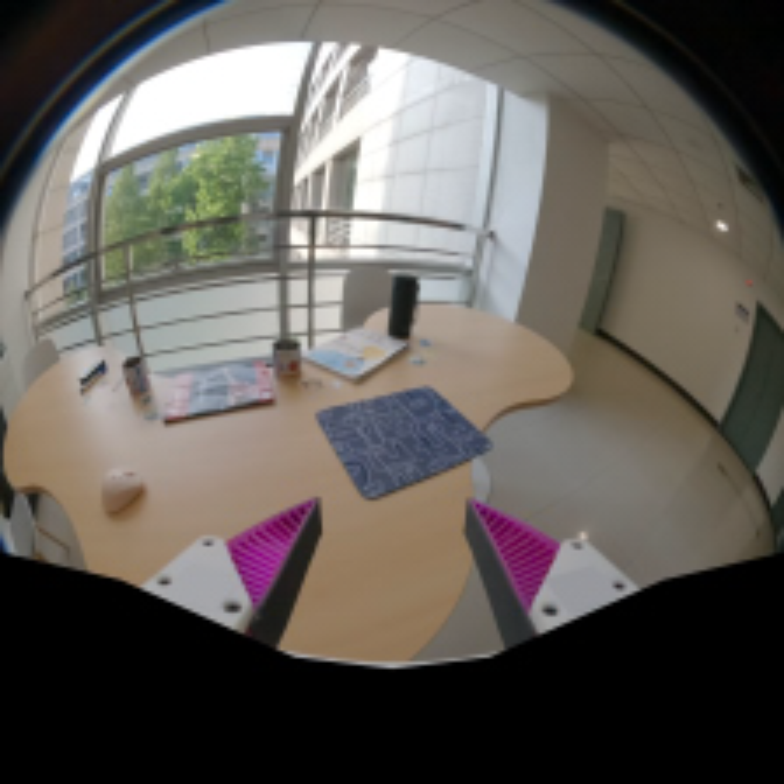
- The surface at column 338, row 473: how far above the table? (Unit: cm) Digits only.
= 0.0
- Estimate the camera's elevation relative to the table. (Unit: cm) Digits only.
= 40.4
